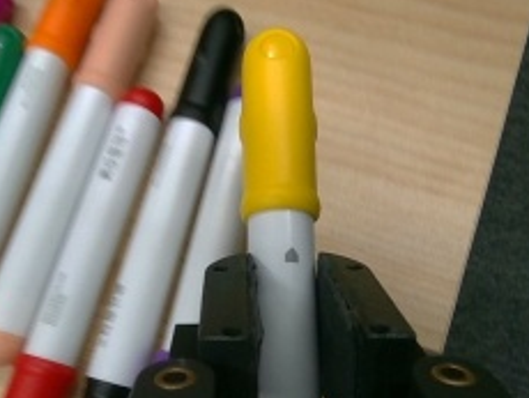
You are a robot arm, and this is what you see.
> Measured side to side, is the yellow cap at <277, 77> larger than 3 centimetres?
no
